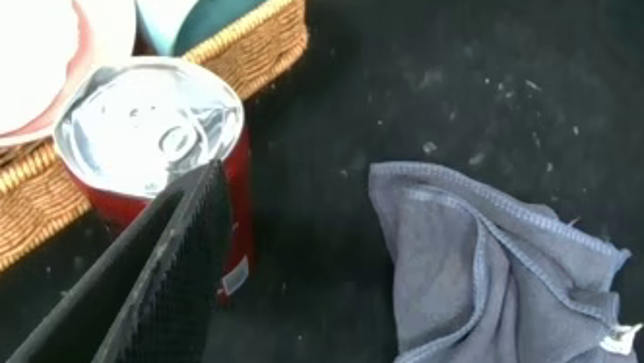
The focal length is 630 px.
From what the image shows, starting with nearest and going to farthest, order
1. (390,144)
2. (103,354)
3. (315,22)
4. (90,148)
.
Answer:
1. (103,354)
2. (90,148)
3. (390,144)
4. (315,22)

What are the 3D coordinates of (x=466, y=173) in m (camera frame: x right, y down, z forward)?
(0.088, -0.005, 0.370)

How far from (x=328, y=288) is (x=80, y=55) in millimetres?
169

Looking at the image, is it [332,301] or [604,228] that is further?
[604,228]

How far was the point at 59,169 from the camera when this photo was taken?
0.996 feet

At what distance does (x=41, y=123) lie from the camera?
31.3 cm

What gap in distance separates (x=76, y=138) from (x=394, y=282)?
176 mm

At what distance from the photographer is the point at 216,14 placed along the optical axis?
0.33 m

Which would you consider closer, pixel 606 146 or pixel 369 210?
pixel 369 210

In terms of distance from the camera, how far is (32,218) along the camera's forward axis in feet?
1.04

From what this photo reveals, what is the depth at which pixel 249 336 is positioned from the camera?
328 mm

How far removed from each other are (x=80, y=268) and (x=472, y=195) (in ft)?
0.68

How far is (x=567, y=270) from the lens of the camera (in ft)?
1.04

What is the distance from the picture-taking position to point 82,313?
85 mm

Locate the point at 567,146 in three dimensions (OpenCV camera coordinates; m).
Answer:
(0.157, -0.022, 0.383)

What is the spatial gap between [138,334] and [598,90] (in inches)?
15.33

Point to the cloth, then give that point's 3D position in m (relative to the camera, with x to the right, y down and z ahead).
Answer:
(511,330), at (0.096, 0.075, 0.305)

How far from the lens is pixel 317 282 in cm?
34.1
